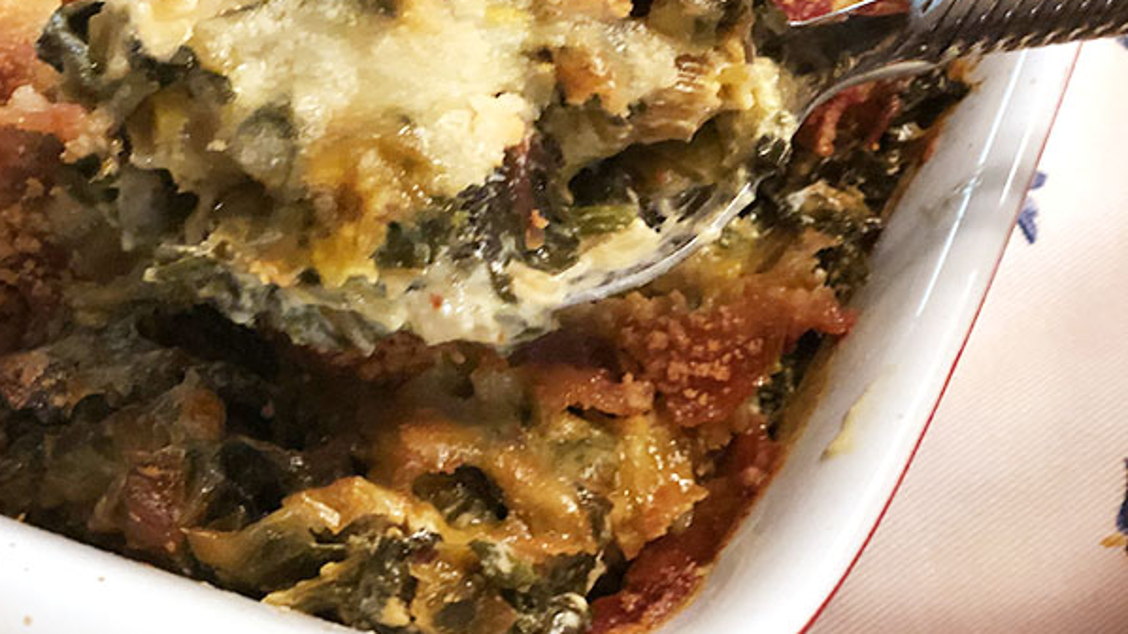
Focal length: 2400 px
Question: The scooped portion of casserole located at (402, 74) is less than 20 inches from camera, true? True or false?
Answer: True

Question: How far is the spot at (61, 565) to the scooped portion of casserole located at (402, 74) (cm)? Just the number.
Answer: 7.3

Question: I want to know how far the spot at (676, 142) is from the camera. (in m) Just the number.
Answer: 0.320

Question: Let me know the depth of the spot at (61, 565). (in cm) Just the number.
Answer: 28.4

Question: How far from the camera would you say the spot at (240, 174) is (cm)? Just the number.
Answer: 31.0

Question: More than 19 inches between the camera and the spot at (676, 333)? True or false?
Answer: False

